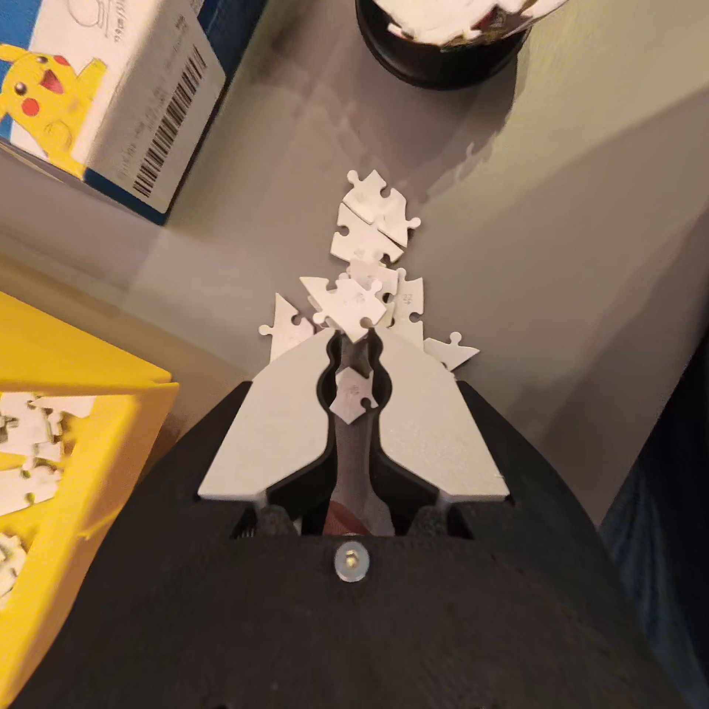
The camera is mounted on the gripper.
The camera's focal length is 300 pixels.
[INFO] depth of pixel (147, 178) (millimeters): 137
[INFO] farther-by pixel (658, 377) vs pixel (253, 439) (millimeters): 79
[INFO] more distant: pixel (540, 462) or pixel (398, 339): pixel (398, 339)
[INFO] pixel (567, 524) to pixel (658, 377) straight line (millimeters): 152
